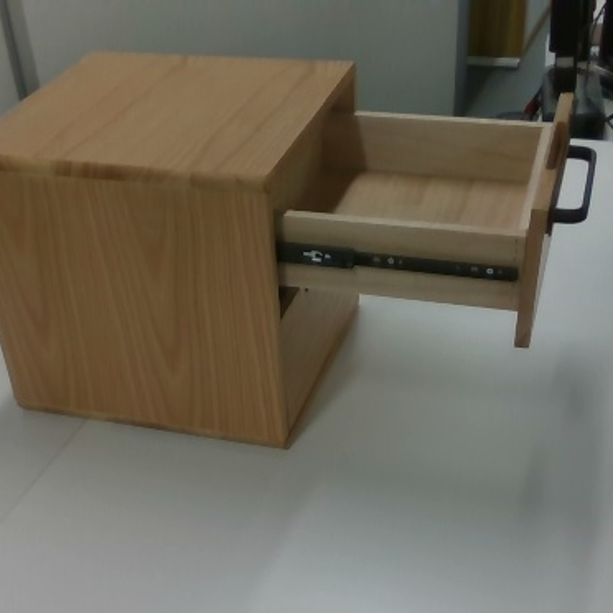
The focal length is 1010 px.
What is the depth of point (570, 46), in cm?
97.0
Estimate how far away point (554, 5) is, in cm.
95.8
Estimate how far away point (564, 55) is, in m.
0.989
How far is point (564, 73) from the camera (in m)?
1.002
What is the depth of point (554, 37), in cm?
97.0
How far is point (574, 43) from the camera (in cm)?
96.6
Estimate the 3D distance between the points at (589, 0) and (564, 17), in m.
0.048
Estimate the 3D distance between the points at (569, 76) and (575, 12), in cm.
6.8
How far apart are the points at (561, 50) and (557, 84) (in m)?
0.044
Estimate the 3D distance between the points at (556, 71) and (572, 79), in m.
0.018
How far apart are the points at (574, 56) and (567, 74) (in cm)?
1.8
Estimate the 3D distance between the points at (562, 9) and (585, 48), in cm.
13.4
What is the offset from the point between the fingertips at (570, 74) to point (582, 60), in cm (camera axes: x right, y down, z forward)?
2.1, -2.5, 2.9
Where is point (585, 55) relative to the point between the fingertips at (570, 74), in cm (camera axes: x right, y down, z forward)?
2.3, -2.9, 2.5
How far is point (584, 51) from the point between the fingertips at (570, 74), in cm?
4.5
